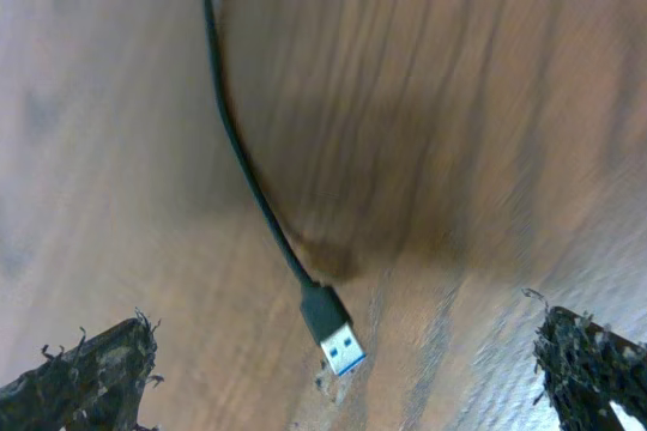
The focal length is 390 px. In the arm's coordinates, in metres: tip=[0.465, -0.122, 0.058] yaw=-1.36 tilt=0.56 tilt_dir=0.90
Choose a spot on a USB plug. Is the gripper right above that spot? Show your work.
USB plug: pixel (327, 317)
Going straight down, the gripper lands at: (396, 299)
Gap right in the image ≈ -0.023 m
Gap up in the image ≈ -0.005 m
Image right, in the arm's axes = (cos(yaw), sin(yaw)) = (cos(-1.36), sin(-1.36)) = (0.209, -0.978)
Image up, in the arm's axes = (-sin(yaw), cos(yaw)) = (0.978, 0.209)
Move = gap right × image right + gap up × image up = -0.023 × (0.209, -0.978) + (-0.005) × (0.978, 0.209) = (-0.010, 0.021) m
Target = tip + move = (0.465, -0.122) + (-0.010, 0.021) = (0.455, -0.101) m
Length of the move = √((-0.010)² + 0.021²) = 0.023 m
Lined up (within 0.02 m)? 0.023 ≥ 0.02, so no
